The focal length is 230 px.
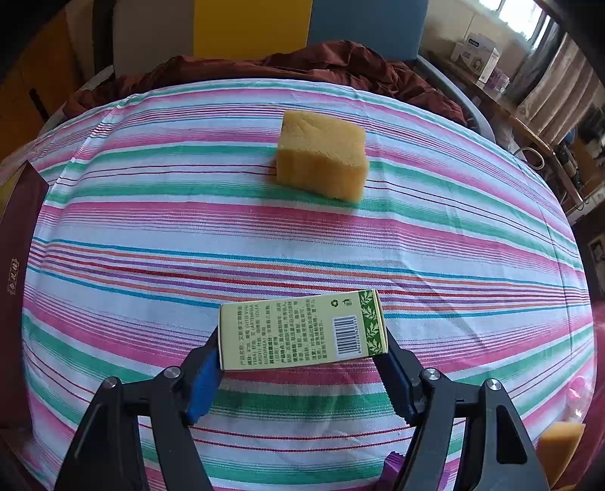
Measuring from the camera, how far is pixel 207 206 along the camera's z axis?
145 millimetres

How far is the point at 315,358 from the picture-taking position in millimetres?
87

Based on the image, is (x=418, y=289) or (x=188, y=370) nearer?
(x=188, y=370)

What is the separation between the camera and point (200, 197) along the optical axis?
0.482ft

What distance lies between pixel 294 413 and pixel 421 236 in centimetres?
14.6

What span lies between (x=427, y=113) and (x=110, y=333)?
0.421m

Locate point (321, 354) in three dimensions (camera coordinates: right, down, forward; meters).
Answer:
(0.008, 0.036, 0.088)

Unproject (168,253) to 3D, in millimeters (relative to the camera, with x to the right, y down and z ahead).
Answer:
(-83, -7, 128)

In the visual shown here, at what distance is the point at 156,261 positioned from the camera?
125 millimetres

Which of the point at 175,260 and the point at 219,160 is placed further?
the point at 219,160

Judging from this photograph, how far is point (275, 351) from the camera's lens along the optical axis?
89 millimetres

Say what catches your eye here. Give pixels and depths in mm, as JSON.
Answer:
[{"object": "green carton", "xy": [303, 332], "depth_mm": 92}]

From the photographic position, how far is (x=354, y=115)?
208 millimetres

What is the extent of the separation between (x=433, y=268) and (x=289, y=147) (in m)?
0.128

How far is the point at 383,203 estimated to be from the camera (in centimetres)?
16.3

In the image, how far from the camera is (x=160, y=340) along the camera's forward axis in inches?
4.24

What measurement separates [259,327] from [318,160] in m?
0.102

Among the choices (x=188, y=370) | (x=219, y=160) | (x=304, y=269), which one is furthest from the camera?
(x=219, y=160)
